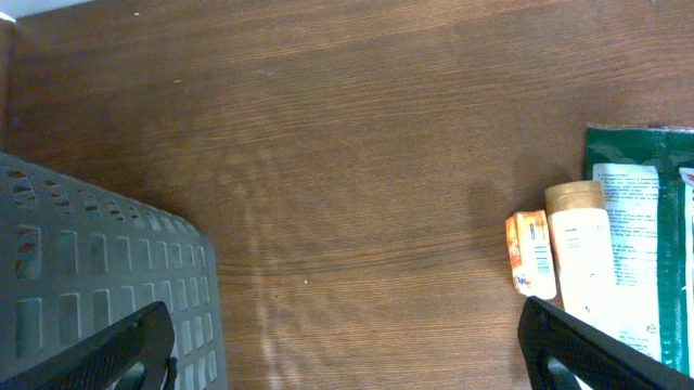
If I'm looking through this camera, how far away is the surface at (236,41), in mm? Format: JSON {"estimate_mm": 455}
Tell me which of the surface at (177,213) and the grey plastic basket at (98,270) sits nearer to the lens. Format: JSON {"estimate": "grey plastic basket at (98,270)"}
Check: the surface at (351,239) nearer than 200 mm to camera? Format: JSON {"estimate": false}
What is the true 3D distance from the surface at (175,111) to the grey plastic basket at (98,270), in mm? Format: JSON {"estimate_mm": 292}
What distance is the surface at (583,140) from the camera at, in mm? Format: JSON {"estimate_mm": 365}
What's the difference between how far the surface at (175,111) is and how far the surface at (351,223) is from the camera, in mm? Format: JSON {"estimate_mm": 62}
